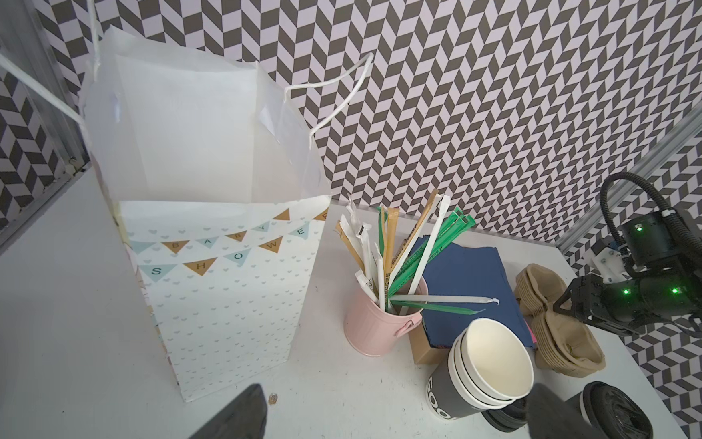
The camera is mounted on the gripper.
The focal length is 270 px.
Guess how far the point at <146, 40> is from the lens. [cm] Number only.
27.1

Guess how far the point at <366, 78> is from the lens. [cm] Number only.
49.0

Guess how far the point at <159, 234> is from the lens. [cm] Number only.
15.9

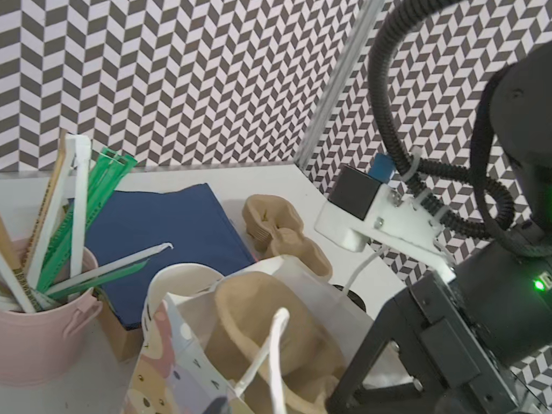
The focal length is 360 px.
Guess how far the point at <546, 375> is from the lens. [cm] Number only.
70.0

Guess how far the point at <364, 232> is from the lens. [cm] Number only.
21.8

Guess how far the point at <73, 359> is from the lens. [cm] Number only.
43.0

